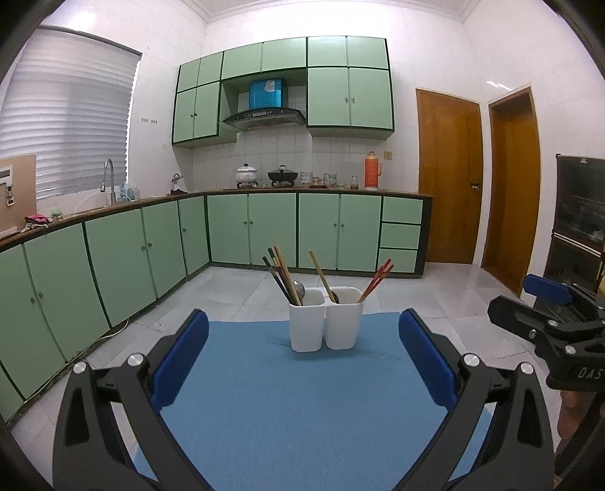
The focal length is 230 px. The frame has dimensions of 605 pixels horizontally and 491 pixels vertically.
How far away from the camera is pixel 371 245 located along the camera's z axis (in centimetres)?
200.0

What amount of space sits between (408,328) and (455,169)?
280.4 centimetres

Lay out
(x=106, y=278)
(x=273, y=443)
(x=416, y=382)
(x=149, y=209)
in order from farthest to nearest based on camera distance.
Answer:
(x=149, y=209) → (x=106, y=278) → (x=416, y=382) → (x=273, y=443)

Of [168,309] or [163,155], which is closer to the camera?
[168,309]

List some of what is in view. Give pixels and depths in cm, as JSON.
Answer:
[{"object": "blue mat", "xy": [265, 397], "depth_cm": 33.8}, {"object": "wooden-handled utensil", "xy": [321, 276], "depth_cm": 43.9}, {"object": "black wok", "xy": [283, 175], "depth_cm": 215.3}, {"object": "white pot", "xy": [247, 175], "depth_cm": 221.6}, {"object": "faucet", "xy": [112, 192], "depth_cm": 134.0}, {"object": "metal spoon", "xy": [300, 289], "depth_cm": 47.7}]

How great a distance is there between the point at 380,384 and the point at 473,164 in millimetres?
2818

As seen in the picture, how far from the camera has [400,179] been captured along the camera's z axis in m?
2.30

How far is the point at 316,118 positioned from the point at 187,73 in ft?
5.54

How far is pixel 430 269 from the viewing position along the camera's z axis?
2238 mm

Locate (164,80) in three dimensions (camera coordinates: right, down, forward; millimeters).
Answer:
(-1545, -1856, 1706)

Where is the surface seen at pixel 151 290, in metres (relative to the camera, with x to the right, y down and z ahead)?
(-1.114, 0.307, 1.419)

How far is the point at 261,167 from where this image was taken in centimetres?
250.0

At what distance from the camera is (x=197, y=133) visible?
6.752 ft

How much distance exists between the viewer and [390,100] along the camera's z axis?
168.6 cm

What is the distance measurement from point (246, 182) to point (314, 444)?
2.29 meters

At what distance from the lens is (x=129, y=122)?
4.778ft

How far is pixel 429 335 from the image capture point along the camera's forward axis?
8.8 cm

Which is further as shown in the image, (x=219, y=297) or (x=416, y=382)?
(x=219, y=297)
